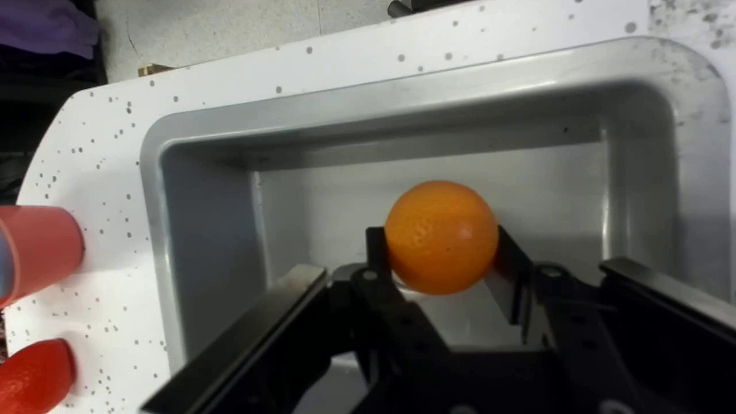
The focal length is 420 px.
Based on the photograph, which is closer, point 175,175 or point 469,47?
point 469,47

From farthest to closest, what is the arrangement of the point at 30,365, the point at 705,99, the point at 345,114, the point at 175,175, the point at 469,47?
the point at 30,365 > the point at 175,175 > the point at 345,114 > the point at 469,47 > the point at 705,99

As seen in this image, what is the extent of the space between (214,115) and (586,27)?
170mm

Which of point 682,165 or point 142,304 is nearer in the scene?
point 682,165

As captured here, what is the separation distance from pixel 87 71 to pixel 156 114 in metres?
0.955

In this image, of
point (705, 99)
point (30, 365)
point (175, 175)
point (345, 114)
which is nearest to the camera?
point (705, 99)

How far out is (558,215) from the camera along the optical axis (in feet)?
0.689

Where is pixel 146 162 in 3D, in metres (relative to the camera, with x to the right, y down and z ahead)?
(-0.122, -0.025, 0.233)

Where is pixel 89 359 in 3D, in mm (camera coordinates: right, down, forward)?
(-181, 100, 276)

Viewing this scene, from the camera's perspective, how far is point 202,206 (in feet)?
0.822

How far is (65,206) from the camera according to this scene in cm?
26.5

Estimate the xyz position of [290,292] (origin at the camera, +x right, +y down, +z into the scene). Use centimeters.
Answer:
(-2.1, 2.3, 11.5)

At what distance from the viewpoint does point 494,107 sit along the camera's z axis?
0.180m

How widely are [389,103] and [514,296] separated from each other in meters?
0.096

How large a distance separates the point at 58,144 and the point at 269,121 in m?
0.152

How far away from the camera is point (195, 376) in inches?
3.36

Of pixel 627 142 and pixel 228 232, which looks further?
pixel 228 232

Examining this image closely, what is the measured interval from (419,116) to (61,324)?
273 mm

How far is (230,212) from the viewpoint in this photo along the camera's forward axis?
26.7cm

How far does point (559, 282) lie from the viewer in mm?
122

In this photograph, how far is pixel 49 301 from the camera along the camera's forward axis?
0.284m

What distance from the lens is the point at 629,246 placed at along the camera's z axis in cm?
17.6

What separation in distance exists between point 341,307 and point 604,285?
0.075m
